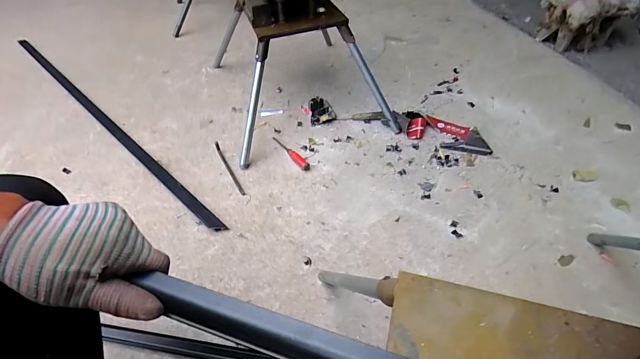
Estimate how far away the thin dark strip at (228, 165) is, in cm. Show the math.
Endpoints: (214, 142), (244, 196)
Real span ~ 18.7 cm
Span in pixels = sqrt((244 - 214)**2 + (196 - 142)**2) = 62 px
Focal length ~ 350 px
Distance from the camera = focal length * real span / span in pixels = 350 * 18.7 / 62 = 105.6 cm
